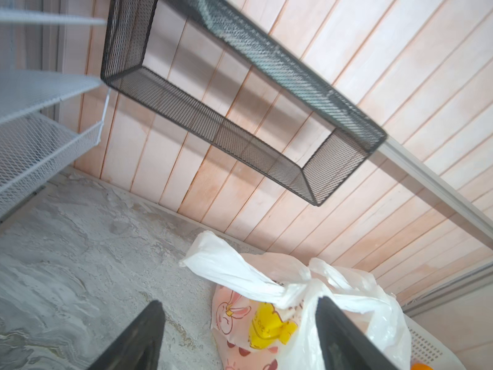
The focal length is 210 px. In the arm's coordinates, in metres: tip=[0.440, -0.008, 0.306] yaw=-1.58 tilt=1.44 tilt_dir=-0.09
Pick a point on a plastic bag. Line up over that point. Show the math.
Plastic bag: at (266, 335)
Spot straight below the gripper: below the image
Error right in the image ≈ 0.127 m
Error up in the image ≈ 0.066 m
Image right, in the arm's axes = (cos(yaw), sin(yaw)) = (cos(-1.58), sin(-1.58)) = (-0.009, -1.000)
Image up, in the arm's axes = (-sin(yaw), cos(yaw)) = (1.000, -0.009)
Move = error right · image right + error up · image up = 0.127 · (-0.009, -1.000) + 0.066 · (1.000, -0.009) = (0.065, -0.128) m
New position = tip + move = (0.440, -0.008) + (0.065, -0.128) = (0.505, -0.136) m
Distance to move = √(0.065² + (-0.128)²) = 0.144 m
Lined up already (within 0.02 m)? 0.144 ≥ 0.02, so no
